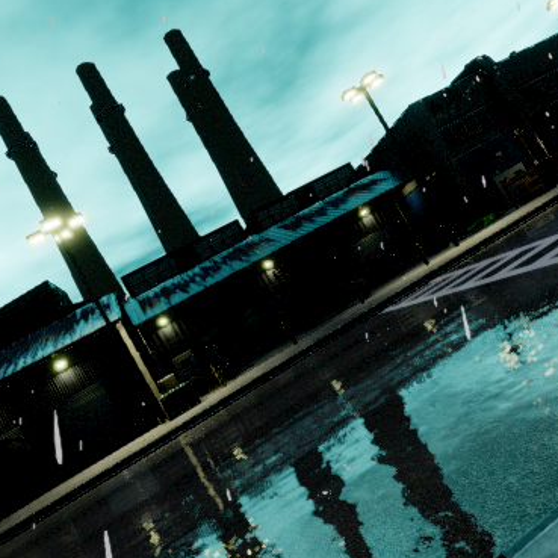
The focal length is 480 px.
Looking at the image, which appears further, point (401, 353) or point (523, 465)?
point (401, 353)

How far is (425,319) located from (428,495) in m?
7.89

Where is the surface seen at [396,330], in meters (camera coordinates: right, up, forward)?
(2.99, -1.31, 12.10)

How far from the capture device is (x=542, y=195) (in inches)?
1043

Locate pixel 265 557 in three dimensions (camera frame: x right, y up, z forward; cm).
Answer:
(-11, -249, 429)

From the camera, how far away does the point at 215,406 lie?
55.3ft

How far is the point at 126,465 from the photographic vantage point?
16.0 metres

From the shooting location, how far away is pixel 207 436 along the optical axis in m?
12.7

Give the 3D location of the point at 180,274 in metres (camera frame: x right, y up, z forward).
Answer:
(-7.87, 0.31, 39.31)

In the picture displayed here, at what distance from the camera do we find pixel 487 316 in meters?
8.19

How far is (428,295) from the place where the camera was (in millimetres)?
15092

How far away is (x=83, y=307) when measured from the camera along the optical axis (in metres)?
29.7

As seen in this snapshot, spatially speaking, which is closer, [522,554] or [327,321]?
[522,554]

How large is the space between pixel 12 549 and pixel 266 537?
11.5m

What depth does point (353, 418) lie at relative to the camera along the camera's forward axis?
6.90m

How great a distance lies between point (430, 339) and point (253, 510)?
16.0ft

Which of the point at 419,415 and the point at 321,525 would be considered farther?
the point at 419,415

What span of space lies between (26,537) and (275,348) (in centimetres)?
1863

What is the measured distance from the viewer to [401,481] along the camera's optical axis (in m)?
4.21

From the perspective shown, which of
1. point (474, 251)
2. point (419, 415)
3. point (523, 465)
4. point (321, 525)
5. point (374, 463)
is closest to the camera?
point (523, 465)

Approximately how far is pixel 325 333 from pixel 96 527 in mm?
11392

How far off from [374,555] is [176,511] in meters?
4.87

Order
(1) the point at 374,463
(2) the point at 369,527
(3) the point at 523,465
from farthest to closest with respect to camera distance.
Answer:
(1) the point at 374,463 > (2) the point at 369,527 > (3) the point at 523,465
